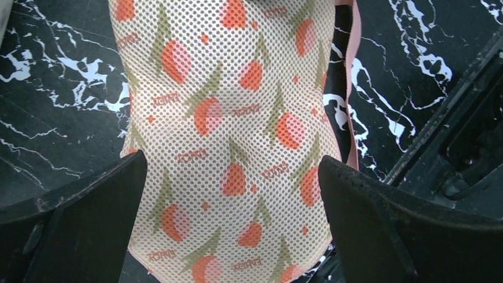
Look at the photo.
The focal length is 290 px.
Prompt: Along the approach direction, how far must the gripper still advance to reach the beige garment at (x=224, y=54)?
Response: Around 83mm to go.

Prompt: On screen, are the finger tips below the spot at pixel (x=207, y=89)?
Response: Yes.

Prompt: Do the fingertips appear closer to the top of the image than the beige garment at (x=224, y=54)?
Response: No.

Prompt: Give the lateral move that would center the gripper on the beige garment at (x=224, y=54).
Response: 5mm to the left, more or less.

